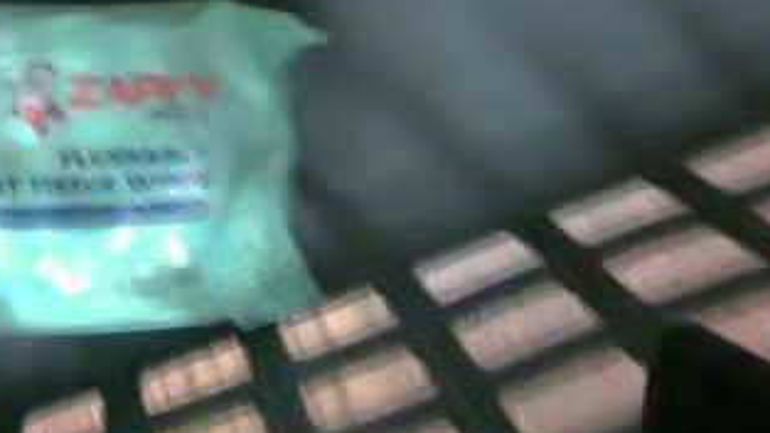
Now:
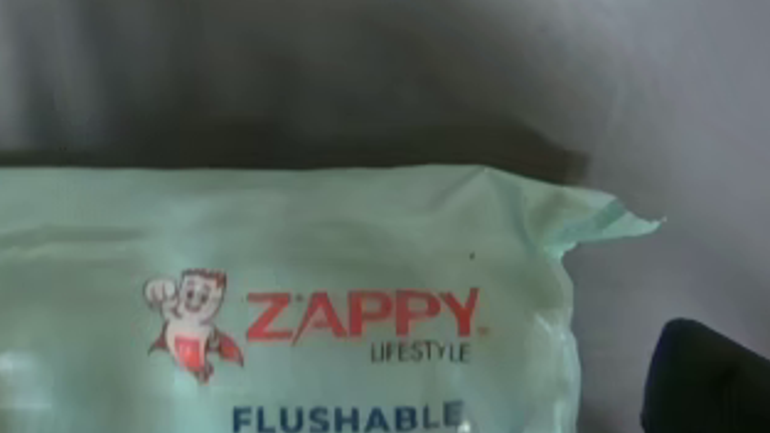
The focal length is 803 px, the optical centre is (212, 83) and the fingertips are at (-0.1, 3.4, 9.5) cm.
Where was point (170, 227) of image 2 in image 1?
[21, 40]
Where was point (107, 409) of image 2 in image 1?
out of view
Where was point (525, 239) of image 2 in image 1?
[246, 44]
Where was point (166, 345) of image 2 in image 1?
[18, 112]
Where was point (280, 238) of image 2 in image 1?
[90, 45]
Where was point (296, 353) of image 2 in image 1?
[101, 115]
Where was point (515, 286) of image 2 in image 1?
[241, 74]
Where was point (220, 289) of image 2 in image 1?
[53, 76]
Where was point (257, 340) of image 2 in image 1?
[76, 107]
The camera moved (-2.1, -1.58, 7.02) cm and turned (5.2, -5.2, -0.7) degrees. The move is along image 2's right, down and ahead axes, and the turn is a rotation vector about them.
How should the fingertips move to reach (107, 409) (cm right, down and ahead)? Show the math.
In image 1: out of view, so can't triangulate
Depth by eye ≈ 10.9 cm
Right of the camera = (x - centre x) · depth / focal length = (107 - 212) · 10.9 / 803 = -1.4 cm
Down from the camera = (y - centre y) · depth / focal length = (409 - 83) · 10.9 / 803 = 4.4 cm
From the fingertips = (right, down, depth) - fingertips = (-1.4, 4.4, 10.9) - (-0.1, 3.4, 9.5) = (-1.3, 1.0, 1.4) cm
Would the fingertips close on that exact spot? maybe
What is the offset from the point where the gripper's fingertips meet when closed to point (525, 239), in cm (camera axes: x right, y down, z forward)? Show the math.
In image 1: (246, 44)
Lens distortion: small
Without the rotation = (246, 44) rotated by (-5.2, 5.2, 0.7) degrees = (320, 118)
Disparity in x = 320 - 525 = -205 px
Pixels from centre = 320 - 212 = 108 px
Depth = (focal length · move right - pixels from centre · move ahead) / disparity = (803 · (-2.1) - 108 · 7.02) / (-205) = (-1686.3 - 758.16) / (-205) = -2444.46 / (-205) = 11.9 cm
Right of the camera = (x - centre x) · depth / focal length = (525 - 212) · 11.9 / 803 = 4.6 cm
Down from the camera = (y - centre y) · depth / focal length = (239 - 83) · 11.9 / 803 = 2.3 cm
From the fingertips = (right, down, depth) - fingertips = (4.6, 2.3, 11.9) - (-0.1, 3.4, 9.5) = (4.7, -1.1, 2.4) cm
Would the fingertips close on that exact spot? no
